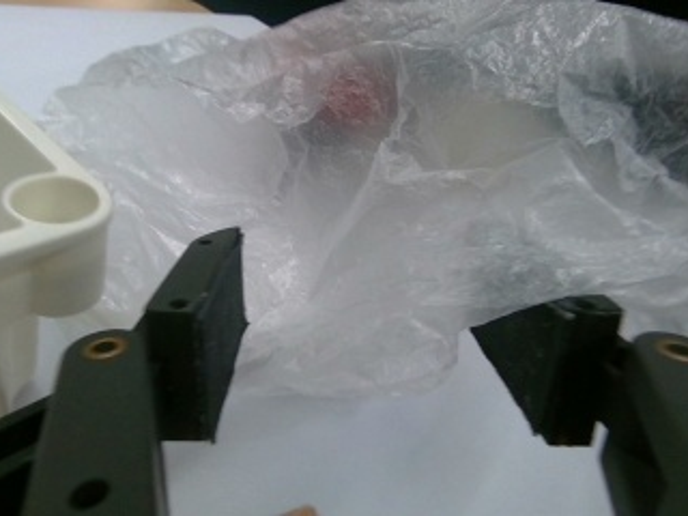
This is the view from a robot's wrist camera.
- Point [74, 330]: more than 10 inches from the lens or not?
(A) Yes
(B) No
- B
- the camera and point [63, 35] less than 6 inches apart?
(A) No
(B) Yes
- A
- Of point [44, 54] and point [95, 222], which one is farther from the camera?
(A) point [95, 222]
(B) point [44, 54]
- B
- What's the depth to point [76, 196]?
(A) 0.9 inches
(B) 1.8 inches
(C) 3.6 inches
(D) 7.1 inches
- C
- how far is point [170, 351] from point [74, 330] in real life
(A) 2.1 inches
(B) 3.9 inches
- B
- Which is farther away in this picture, point [170, 351] or point [274, 461]?
(A) point [170, 351]
(B) point [274, 461]
- B
- Please compute the straight-line distance between point [274, 461] and point [95, 222].
(A) 3.9 inches
(B) 15.3 inches
(C) 7.7 inches
(D) 2.0 inches
- A
- Quick check: how far is point [63, 35] from point [76, 196]?
(A) 26.2 inches
(B) 12.3 inches
- B
